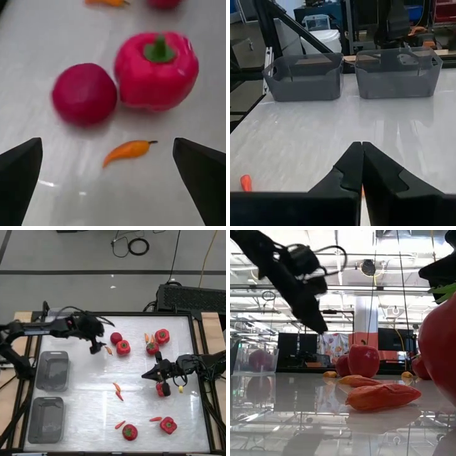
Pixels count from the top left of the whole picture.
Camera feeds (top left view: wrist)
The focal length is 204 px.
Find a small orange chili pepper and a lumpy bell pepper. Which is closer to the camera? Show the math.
Small orange chili pepper: at (127, 150), depth ≈ 21.0 cm
Lumpy bell pepper: at (156, 61), depth ≈ 16.8 cm
Depths: 16.8 < 21.0
Closer: lumpy bell pepper
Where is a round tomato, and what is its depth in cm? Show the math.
Pixel: (84, 94)
Opposite edges: (66, 70), (102, 121)
Span in the image = sqrt((102 - 66)^2 + (121 - 70)^2) = 62 px
Real span ≈ 5.9 cm
Distance from the camera = focal length * real span / span in the image = 204 * 5.9 / 62 = 19.4 cm
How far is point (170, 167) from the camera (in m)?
0.21
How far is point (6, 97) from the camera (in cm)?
24.6
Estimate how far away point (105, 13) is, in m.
0.28
